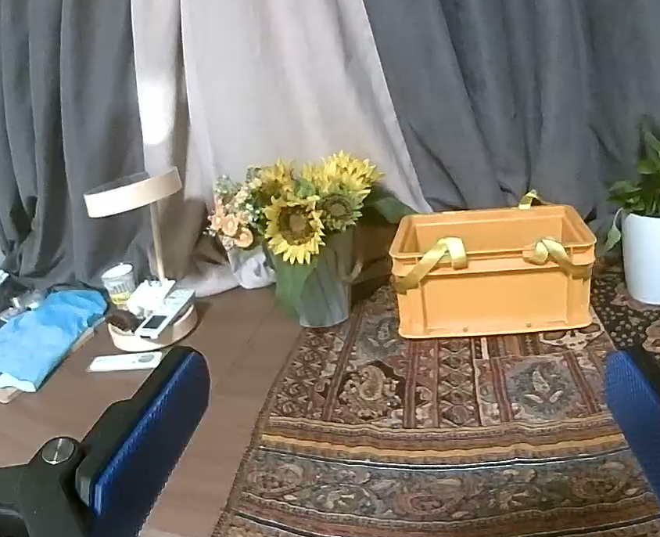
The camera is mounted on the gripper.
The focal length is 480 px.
### I want to know how far the surface at (268,307) is from the blue cloth near (41,333).
A. 0.703 metres
B. 0.474 metres
B

### distance camera the patterned rug near (452,454)
A. 0.485 metres
B. 0.344 metres
C. 0.964 metres
D. 0.684 metres
A

### What is the depth value of the surface at (530,518)?
A. 0.198 metres
B. 0.721 metres
C. 0.378 metres
D. 0.104 metres
C

### Give me the direct distance from the patterned rug near (452,454) to the sunflower bouquet near (306,204).
A. 0.371 metres
B. 0.663 metres
C. 0.117 metres
D. 0.208 metres
A

### What depth does the camera see the desk near (225,369) at?
A. 0.726 metres
B. 0.435 metres
C. 0.260 metres
A

